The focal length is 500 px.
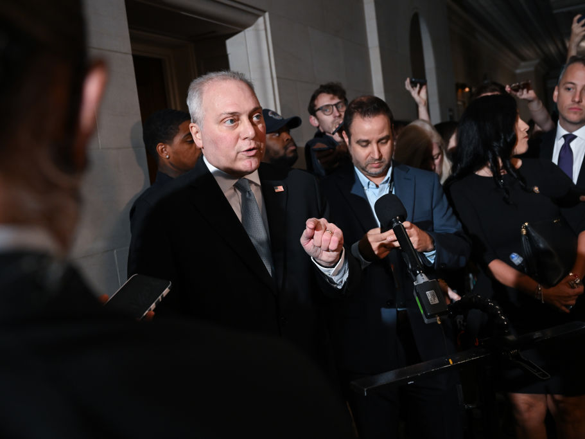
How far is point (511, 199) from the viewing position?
253 centimetres

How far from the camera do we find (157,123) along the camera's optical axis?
2979 millimetres

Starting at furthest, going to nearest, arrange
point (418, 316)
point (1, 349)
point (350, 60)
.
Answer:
point (350, 60) > point (418, 316) > point (1, 349)

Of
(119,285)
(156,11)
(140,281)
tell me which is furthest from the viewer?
(156,11)

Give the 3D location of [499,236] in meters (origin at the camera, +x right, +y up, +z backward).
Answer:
(1.04, -0.08, -2.53)

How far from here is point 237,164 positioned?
188 cm

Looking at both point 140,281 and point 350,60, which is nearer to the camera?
point 140,281

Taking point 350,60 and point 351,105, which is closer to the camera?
point 351,105

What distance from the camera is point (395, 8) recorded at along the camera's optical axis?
23.7ft

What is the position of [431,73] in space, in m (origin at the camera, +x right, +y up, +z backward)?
(2.42, 2.54, -8.80)

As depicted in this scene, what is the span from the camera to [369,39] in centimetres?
653

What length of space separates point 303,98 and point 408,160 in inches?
62.1

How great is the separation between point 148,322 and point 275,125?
8.94 ft

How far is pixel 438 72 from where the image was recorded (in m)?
8.92

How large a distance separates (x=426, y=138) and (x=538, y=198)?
1.33m

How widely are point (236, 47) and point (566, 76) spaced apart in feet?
8.56

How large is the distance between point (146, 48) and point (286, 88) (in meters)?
1.26

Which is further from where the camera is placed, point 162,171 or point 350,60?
point 350,60

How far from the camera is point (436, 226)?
253 centimetres

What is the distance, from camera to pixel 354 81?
19.8ft

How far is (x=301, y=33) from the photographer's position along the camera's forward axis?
4.98 meters

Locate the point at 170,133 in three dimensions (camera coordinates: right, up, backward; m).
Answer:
(-0.72, 0.51, -2.97)

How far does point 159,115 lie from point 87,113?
8.60 feet
